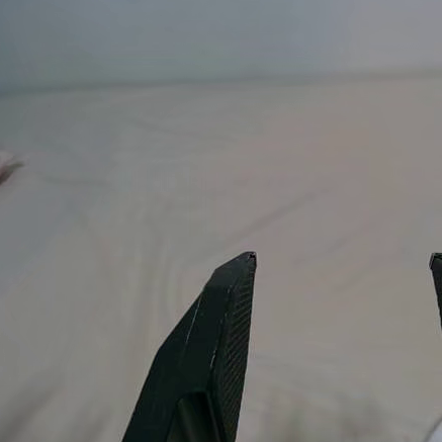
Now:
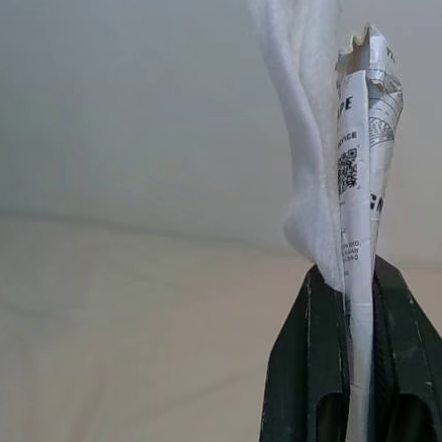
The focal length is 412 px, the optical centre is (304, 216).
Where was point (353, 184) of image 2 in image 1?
moved
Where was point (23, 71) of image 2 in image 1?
out of view
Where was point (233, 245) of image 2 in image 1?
[253, 81]
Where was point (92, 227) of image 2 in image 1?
[106, 87]
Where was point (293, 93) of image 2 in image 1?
moved
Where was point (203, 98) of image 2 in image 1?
out of view
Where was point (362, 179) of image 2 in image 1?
moved
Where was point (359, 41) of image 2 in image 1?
moved
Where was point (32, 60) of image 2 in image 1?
out of view
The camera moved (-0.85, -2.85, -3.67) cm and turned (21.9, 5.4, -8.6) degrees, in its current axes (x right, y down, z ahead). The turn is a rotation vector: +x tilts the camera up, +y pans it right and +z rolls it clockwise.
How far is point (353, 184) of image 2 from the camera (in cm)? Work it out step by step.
Same point in image 1: it moved, so can't triangulate
Depth by eye ≈ 9.0 cm
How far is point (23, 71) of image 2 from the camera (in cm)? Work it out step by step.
Same point in image 1: out of view, so can't triangulate
Depth by eye ≈ 85.1 cm
